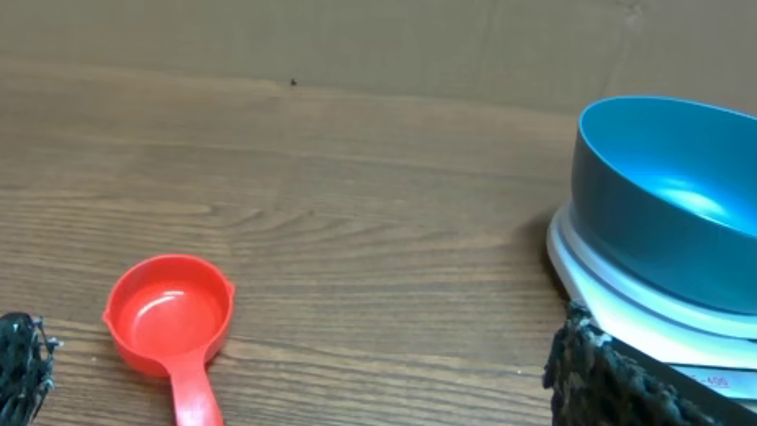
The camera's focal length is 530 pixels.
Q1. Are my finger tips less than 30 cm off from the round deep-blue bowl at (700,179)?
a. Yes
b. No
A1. b.

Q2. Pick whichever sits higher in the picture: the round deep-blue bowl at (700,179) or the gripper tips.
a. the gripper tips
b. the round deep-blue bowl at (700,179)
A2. b.

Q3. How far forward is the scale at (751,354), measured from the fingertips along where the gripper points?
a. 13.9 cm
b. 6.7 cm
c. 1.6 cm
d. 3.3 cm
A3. a.

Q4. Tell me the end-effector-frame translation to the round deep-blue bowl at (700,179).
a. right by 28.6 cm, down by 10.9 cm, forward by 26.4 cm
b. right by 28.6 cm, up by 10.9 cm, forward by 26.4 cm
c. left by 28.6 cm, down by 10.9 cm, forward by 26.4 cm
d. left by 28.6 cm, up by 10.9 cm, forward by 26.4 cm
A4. a.

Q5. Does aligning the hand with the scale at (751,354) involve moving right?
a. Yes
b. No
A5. a.

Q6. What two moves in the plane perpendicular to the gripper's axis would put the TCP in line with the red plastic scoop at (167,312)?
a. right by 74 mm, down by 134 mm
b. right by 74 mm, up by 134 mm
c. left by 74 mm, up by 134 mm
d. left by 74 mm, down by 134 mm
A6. d.

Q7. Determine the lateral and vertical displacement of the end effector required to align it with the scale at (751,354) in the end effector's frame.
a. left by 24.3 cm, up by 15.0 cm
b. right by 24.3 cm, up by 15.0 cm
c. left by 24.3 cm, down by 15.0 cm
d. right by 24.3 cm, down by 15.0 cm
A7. d.

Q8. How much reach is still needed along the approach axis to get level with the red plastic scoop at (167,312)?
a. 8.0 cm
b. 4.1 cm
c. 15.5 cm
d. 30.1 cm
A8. c.

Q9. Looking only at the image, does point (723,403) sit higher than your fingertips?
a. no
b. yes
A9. a.

